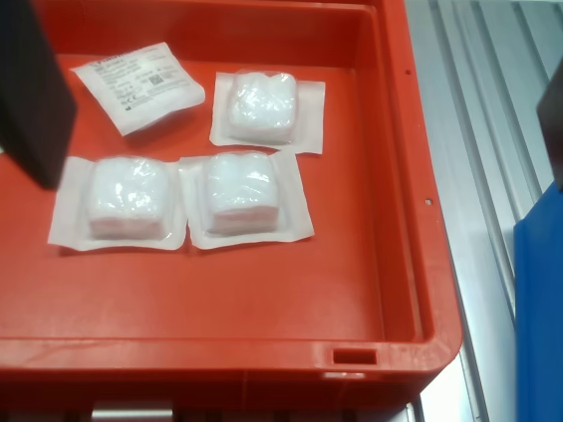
### Please tell me whether the surface at (402, 373) or the surface at (82, 130) is farther from the camera.
1) the surface at (82, 130)
2) the surface at (402, 373)
1

### How far is the surface at (119, 321) from me, looking through this camera?
1) 37.8 cm
2) 19.6 cm
1

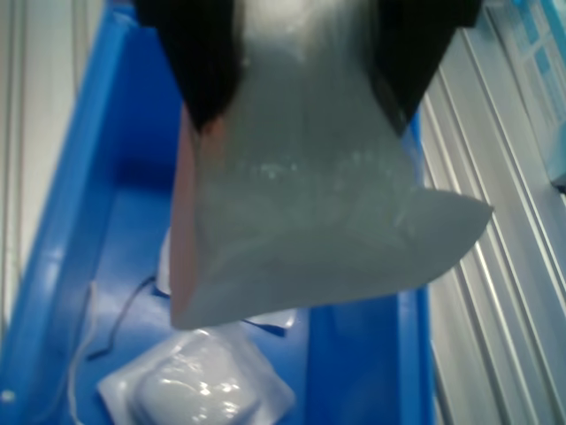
### Please tell me whether the surface at (71, 386) or the surface at (87, 189) is farther from the camera.
1) the surface at (87, 189)
2) the surface at (71, 386)
2

### How far is the surface at (170, 209) from me, looking through this camera?
1) 59.6 cm
2) 33.5 cm
3) 106.1 cm
4) 189.0 cm
2

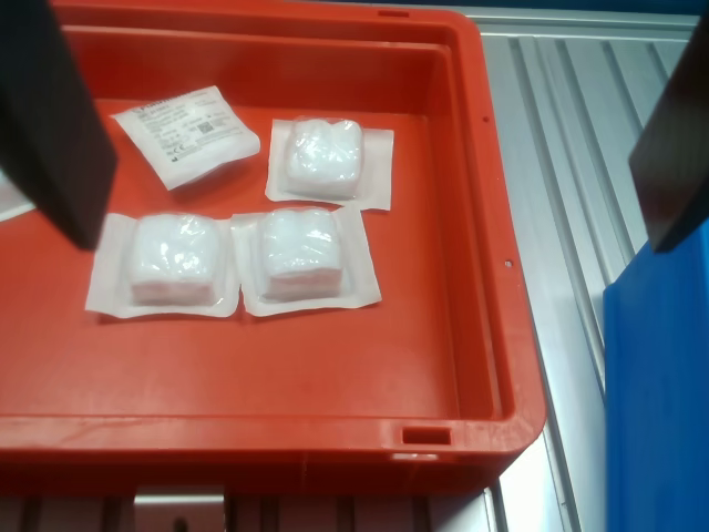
### Please tell me whether the surface at (534, 126) or the surface at (689, 270) is farther from the camera.
1) the surface at (689, 270)
2) the surface at (534, 126)
2

### How far is the surface at (440, 296) from me, looking through this camera?
1) 67.4 cm
2) 42.5 cm
2

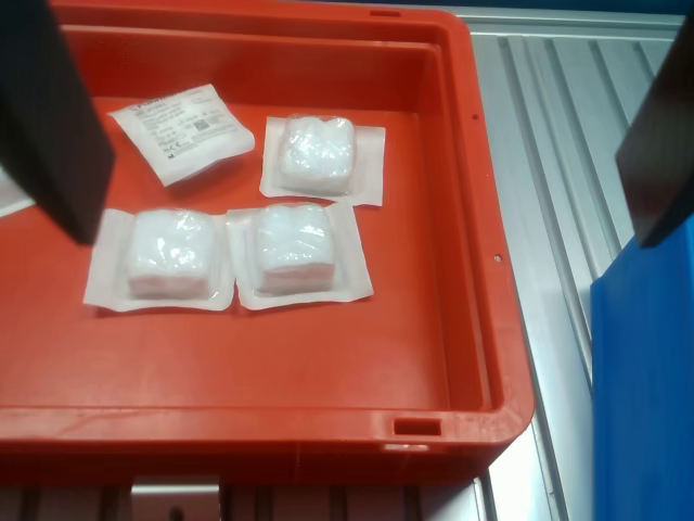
### Please tell me whether the surface at (162, 100) or the surface at (444, 464) is farther from the camera.
1) the surface at (162, 100)
2) the surface at (444, 464)
1

### How far is the surface at (545, 126) from me, looking through this camera?
1) 25.3 cm
2) 36.1 cm
3) 51.6 cm
3

